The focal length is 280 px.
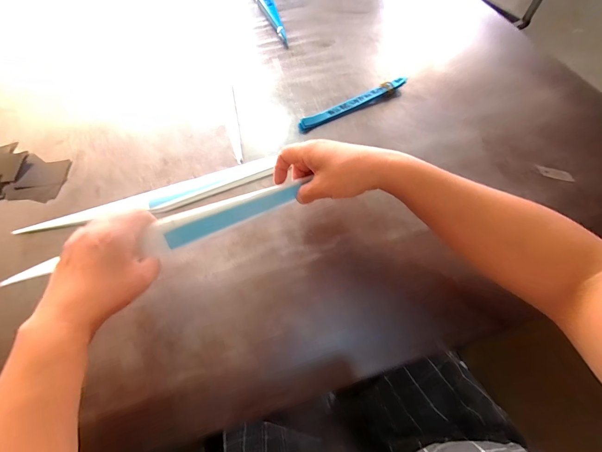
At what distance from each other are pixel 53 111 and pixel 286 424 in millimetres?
737

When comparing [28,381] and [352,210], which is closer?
[28,381]

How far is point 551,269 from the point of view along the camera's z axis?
234mm

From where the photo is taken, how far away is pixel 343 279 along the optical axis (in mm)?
360

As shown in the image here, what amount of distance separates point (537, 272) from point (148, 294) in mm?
408

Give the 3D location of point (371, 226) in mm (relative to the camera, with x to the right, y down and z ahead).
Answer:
(96, 1, 384)

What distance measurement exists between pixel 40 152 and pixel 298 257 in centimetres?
47.8

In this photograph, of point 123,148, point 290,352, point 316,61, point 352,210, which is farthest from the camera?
point 316,61

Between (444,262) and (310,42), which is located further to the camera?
(310,42)

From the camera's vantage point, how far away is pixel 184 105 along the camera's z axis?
0.541 metres

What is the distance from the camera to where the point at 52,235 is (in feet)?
1.267

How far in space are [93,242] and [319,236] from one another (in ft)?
0.806

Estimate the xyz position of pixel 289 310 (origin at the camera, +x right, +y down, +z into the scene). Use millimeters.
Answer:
(-13, 100, 334)

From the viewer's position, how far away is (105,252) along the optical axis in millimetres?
263

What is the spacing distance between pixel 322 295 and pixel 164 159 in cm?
33.4

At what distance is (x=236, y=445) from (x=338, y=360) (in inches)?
13.29

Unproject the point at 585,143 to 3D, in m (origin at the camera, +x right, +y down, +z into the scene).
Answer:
(0.472, -0.137, 0.469)

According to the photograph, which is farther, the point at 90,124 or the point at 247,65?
the point at 247,65

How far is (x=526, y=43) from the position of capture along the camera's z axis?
662mm

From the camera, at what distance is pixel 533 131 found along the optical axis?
0.487 m

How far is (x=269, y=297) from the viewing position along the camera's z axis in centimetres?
33.8

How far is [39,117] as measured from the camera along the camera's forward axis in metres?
0.526

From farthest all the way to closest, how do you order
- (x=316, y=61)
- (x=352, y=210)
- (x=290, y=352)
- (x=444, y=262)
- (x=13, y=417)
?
(x=316, y=61), (x=352, y=210), (x=444, y=262), (x=290, y=352), (x=13, y=417)
